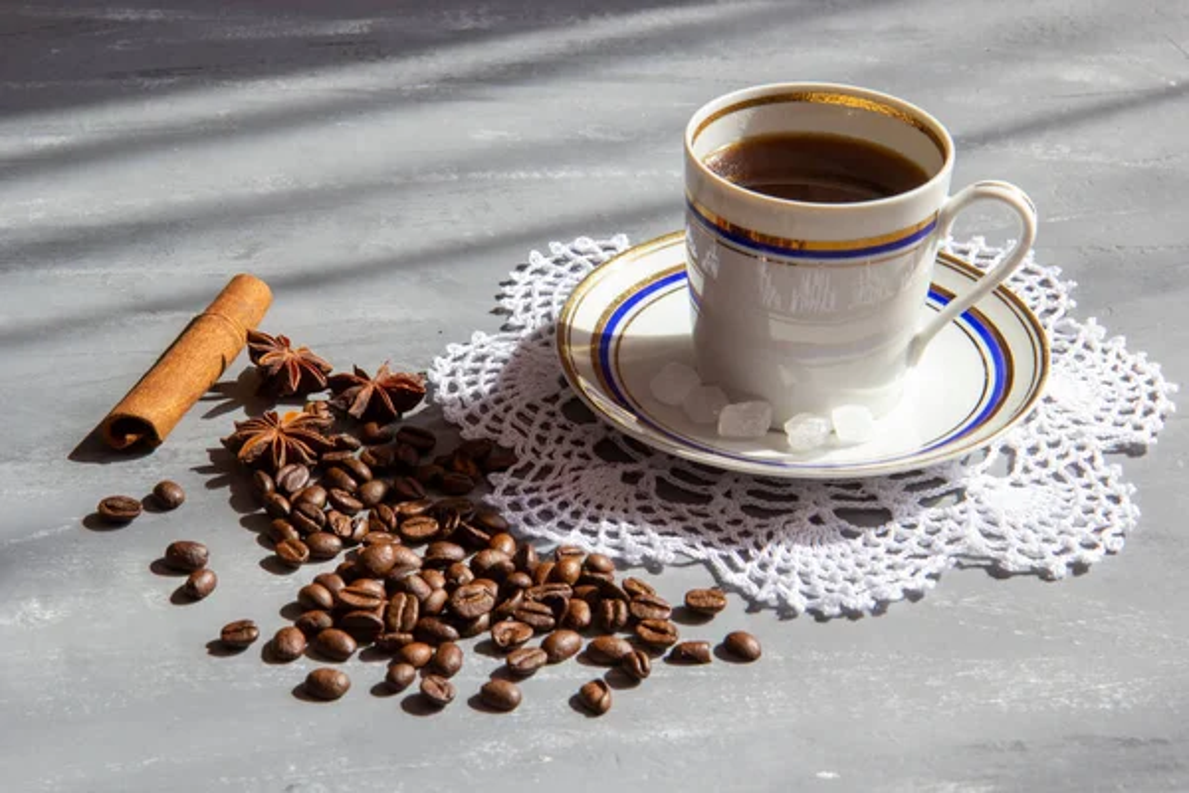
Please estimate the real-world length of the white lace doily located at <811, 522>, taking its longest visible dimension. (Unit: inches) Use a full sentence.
A ruler laid along the white lace doily located at <811, 522> would read about 7.5 in.
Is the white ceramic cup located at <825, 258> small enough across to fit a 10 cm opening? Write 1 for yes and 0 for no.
1
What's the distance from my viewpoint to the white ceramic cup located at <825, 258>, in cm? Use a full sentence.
Relative to the camera, the white ceramic cup located at <825, 258> sits at a depth of 61.5 cm.
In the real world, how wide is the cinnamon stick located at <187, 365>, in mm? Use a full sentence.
A grasp on the cinnamon stick located at <187, 365> requires a jaw opening of about 16 mm.
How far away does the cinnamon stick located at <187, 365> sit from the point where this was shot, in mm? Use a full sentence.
Seen from the camera, the cinnamon stick located at <187, 365> lies at a depth of 675 mm.
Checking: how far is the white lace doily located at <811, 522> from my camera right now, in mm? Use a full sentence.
From the viewpoint of this photo, the white lace doily located at <811, 522> is 628 mm away.
